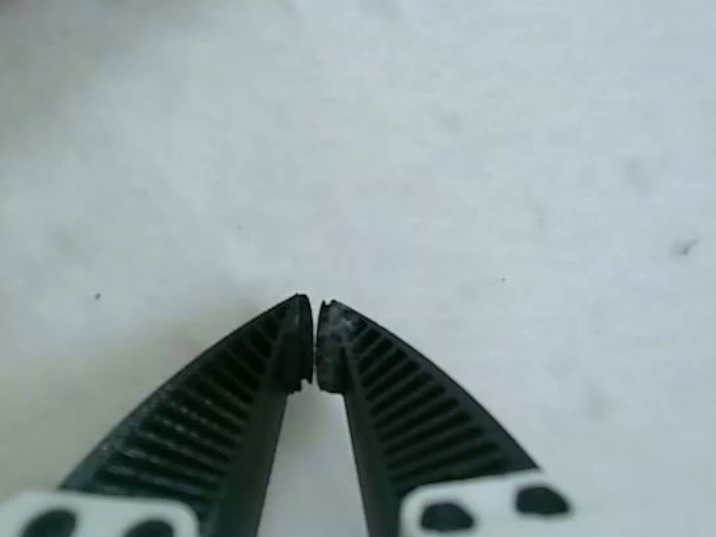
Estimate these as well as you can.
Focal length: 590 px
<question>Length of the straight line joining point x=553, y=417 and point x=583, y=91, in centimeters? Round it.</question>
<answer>9</answer>
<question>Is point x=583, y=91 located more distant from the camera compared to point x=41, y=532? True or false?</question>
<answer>True.</answer>
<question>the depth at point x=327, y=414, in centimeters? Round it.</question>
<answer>15</answer>
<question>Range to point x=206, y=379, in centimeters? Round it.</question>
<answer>10</answer>
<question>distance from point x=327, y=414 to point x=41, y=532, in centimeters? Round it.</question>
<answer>8</answer>
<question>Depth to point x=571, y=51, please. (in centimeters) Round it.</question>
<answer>16</answer>
